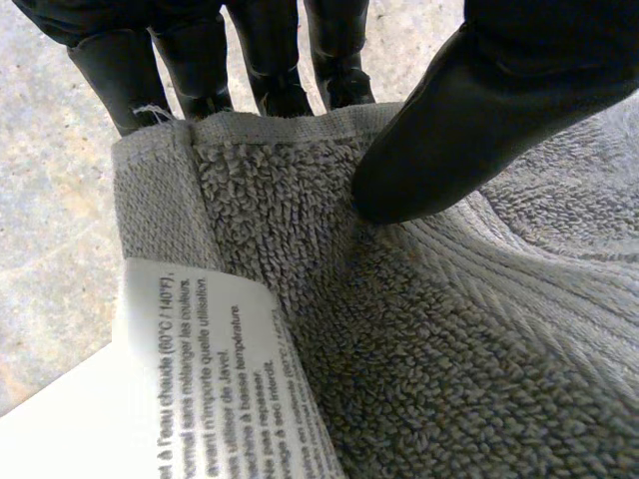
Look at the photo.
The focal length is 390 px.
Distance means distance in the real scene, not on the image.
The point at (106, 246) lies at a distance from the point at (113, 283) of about 4.3 cm.
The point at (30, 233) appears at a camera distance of 40.9 cm.
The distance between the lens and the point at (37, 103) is 39.8 cm.
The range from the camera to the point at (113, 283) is 44.5 cm.
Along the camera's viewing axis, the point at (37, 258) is 41.4 cm out.
